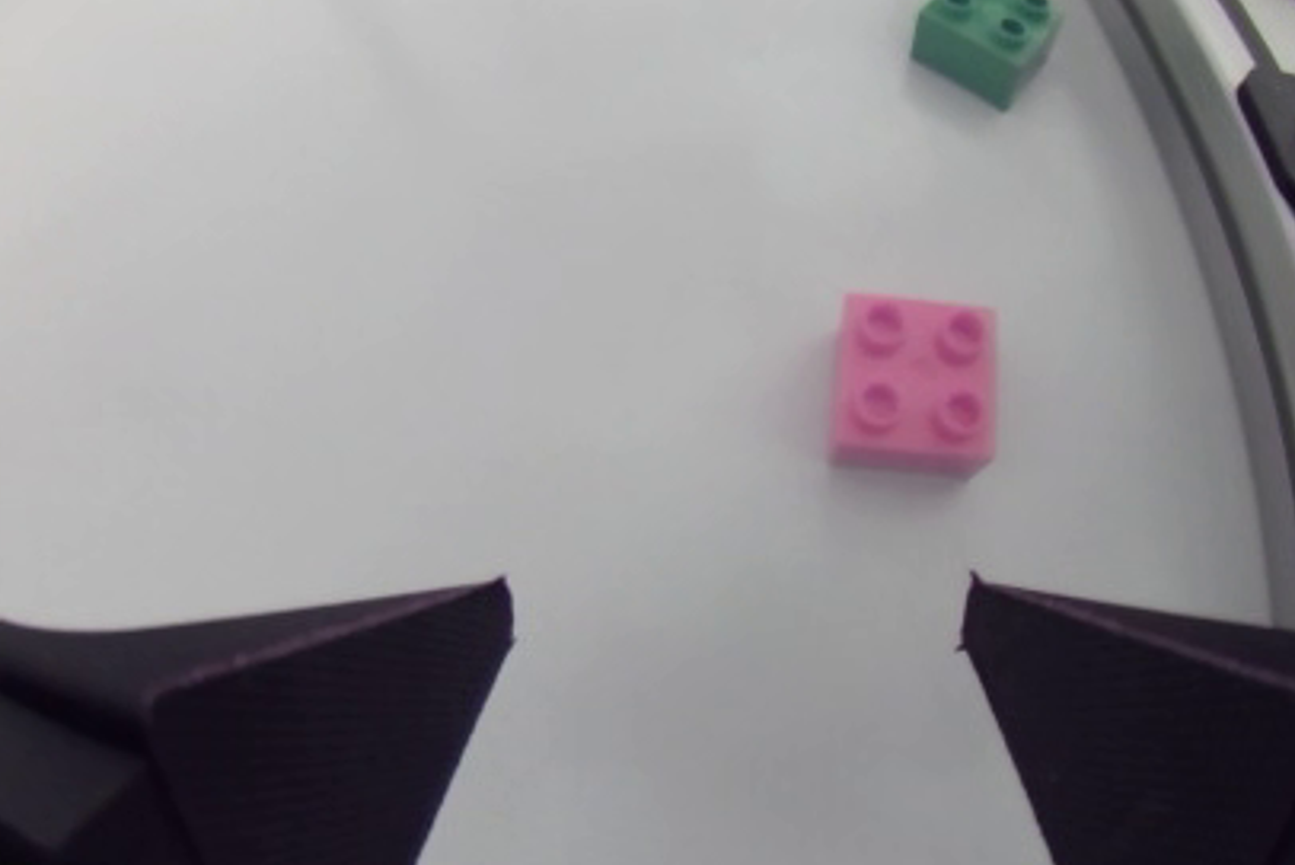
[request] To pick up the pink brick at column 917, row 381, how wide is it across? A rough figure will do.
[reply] 3 cm
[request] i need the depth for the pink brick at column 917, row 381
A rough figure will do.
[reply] 14 cm
